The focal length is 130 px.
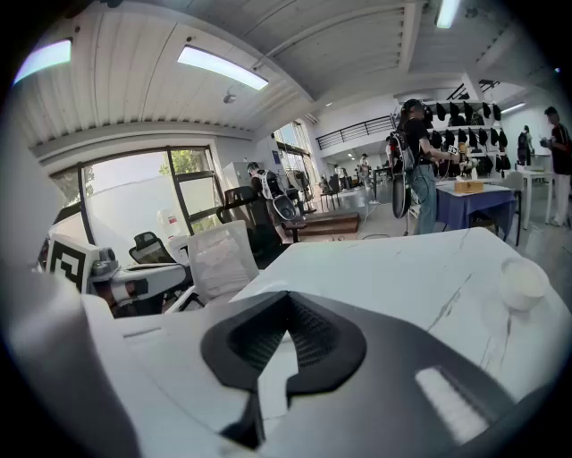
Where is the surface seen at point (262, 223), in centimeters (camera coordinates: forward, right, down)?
(131.3, -26.1, -2.5)

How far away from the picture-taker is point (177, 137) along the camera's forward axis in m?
1.80

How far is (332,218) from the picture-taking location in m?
2.68

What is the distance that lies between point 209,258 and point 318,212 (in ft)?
10.20

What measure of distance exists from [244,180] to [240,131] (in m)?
1.54

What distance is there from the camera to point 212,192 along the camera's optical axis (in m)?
2.73

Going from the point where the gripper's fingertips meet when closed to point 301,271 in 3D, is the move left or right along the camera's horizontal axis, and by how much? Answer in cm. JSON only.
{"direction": "right", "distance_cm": 4.2}

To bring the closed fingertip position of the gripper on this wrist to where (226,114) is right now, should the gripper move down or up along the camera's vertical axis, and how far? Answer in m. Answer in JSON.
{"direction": "up", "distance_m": 2.313}

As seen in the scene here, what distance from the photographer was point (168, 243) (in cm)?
150.0

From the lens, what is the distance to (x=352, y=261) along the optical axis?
32.8 centimetres

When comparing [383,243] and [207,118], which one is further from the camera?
[207,118]

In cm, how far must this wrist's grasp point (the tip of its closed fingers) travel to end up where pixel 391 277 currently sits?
25.2

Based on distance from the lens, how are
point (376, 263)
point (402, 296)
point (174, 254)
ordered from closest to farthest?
1. point (402, 296)
2. point (376, 263)
3. point (174, 254)

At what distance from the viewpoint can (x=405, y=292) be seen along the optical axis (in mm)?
179

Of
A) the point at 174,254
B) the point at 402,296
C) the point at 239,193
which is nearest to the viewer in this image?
the point at 402,296

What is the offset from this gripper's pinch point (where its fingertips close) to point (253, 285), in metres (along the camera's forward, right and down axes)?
(0.240, -0.090, 0.112)

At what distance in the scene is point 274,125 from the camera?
2.85 metres

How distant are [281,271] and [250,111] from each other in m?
3.30

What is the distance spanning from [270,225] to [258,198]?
12.02 inches

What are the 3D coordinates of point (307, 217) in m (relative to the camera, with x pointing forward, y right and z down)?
(3.256, 0.467, -0.192)

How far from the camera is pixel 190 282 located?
4.082 ft

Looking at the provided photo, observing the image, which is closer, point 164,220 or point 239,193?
point 239,193

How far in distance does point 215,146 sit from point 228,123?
62.6cm

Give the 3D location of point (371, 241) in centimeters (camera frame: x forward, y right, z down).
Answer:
(39.5, 26.7, 5.0)

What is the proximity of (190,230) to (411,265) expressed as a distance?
9.674 ft

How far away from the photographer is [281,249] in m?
1.27

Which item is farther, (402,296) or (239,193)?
(239,193)
